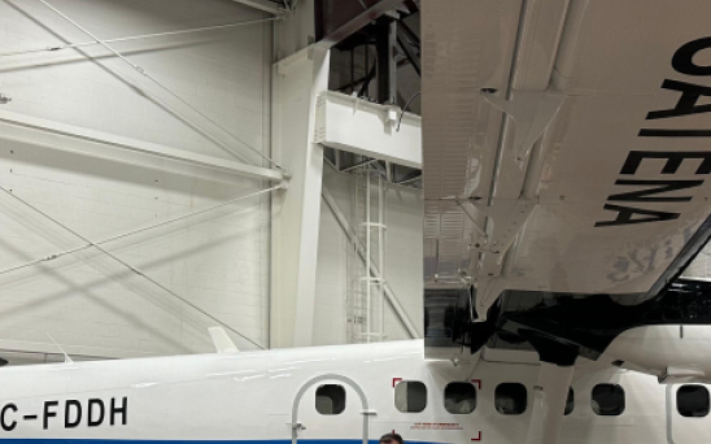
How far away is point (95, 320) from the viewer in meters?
17.6

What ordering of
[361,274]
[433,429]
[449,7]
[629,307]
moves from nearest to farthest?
[449,7]
[629,307]
[433,429]
[361,274]

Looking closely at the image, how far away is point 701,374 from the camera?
28.4ft

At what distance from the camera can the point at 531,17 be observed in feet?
13.8

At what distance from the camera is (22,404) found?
10.0 meters

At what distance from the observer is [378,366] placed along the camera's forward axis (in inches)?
405

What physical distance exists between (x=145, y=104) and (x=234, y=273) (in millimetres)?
3489

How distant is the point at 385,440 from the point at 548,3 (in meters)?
3.67

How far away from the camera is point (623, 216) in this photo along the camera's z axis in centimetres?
643

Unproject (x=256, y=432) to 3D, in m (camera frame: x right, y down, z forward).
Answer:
(-0.99, 2.10, 9.98)

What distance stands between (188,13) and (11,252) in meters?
5.94

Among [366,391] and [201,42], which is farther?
[201,42]

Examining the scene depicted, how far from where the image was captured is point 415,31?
22424mm

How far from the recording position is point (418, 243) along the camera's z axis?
22705 millimetres

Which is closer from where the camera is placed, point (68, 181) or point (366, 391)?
point (366, 391)

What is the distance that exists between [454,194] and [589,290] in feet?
7.10

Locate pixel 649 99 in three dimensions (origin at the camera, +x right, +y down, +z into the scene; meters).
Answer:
(1.41, -0.58, 4.89)

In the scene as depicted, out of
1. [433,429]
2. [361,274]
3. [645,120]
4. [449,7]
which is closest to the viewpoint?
[449,7]

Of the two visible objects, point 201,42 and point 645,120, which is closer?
point 645,120

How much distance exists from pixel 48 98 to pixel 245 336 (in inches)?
216

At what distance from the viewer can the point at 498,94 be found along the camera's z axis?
4.75 metres

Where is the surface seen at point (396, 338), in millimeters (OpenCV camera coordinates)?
(875, 2472, 21345)

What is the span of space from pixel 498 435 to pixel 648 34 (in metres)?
6.40
